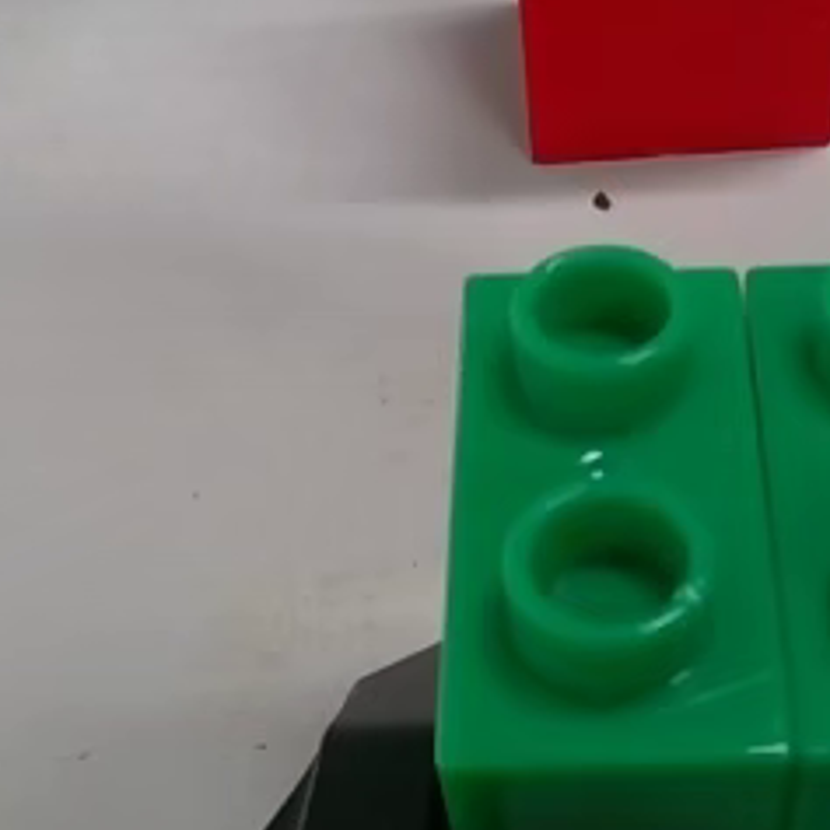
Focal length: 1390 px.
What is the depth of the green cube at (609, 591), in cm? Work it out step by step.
Actual span ≈ 1.6 cm
Endpoints: (450, 591), (772, 591)
Apparent span = 772 - 450 = 322 px
Depth = focal length × actual span / apparent span = 1390 × 1.6 / 322 = 6.9 cm
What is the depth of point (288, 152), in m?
0.15
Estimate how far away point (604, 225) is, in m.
0.14
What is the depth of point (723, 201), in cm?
14.2
